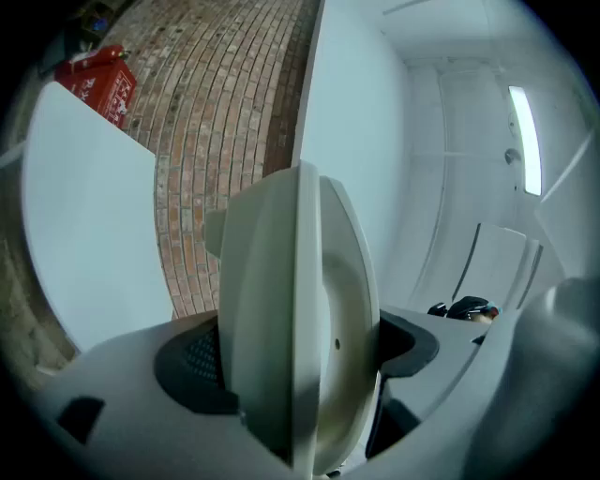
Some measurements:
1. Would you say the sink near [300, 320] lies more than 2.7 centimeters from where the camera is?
yep
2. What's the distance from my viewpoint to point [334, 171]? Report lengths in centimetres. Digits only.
78.0
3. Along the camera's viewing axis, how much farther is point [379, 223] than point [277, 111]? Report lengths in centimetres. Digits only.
65.8
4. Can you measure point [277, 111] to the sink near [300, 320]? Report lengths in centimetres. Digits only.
93.4
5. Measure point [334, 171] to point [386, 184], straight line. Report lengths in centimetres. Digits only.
72.8
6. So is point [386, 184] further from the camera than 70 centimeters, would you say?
yep
